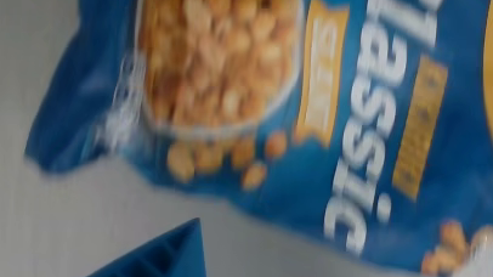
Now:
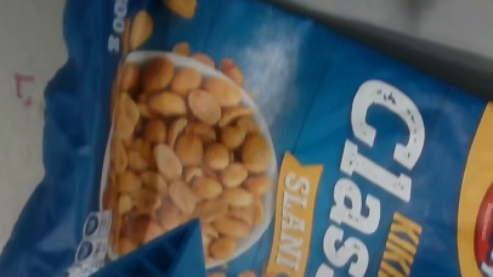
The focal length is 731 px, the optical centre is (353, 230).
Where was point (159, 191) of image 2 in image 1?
[189, 47]
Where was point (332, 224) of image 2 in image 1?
[359, 73]
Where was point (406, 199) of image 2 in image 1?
[431, 42]
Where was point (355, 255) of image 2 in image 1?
[382, 105]
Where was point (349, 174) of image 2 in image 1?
[375, 17]
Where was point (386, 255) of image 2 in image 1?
[414, 103]
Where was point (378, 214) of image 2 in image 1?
[404, 59]
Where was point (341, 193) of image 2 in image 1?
[368, 39]
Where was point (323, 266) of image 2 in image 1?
[351, 119]
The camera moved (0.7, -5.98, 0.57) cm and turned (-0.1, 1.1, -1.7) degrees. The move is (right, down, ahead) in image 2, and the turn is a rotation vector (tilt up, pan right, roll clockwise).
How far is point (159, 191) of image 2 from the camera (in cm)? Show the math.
Same point in image 1: (189, 47)
Lens distortion: small
With the camera's turn undone = (189, 47) rotated by (0.1, -1.1, 1.7) degrees = (180, 40)
Disparity in y = 40 - 191 = -151 px
Pixels from centre = 40 - 230 = -190 px
Depth = (focal length * move down - pixels from centre * move ahead) / disparity = (731 * (-5.98) - (-190) * 0.57) / (-151) = (-4371.38 - (-108.3)) / (-151) = -4263.08 / (-151) = 28.2 cm
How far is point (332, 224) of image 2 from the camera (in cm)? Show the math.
Same point in image 1: (359, 73)
Lens distortion: small
With the camera's turn undone = (359, 73) rotated by (0.1, -1.1, 1.7) degrees = (350, 72)
Disparity in y = 72 - 224 = -152 px
Pixels from centre = 72 - 230 = -158 px
Depth = (focal length * move down - pixels from centre * move ahead) / disparity = (731 * (-5.98) - (-158) * 0.57) / (-152) = (-4371.38 - (-90.06)) / (-152) = -4281.32 / (-152) = 28.2 cm
